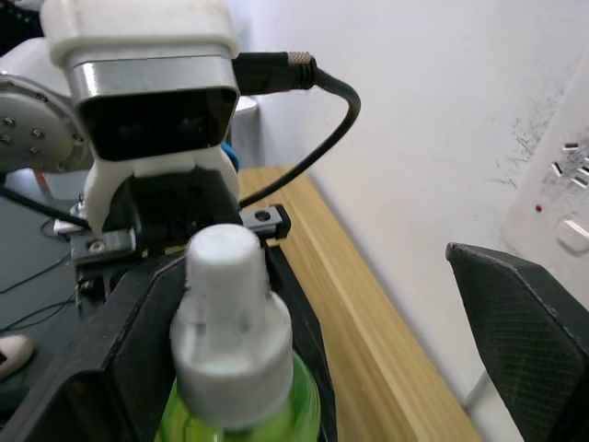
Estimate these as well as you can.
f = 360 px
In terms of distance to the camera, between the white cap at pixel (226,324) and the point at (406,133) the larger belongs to the point at (406,133).
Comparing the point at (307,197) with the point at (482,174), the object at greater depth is the point at (307,197).
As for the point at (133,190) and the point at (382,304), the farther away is the point at (382,304).
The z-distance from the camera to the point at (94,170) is 0.132 metres.
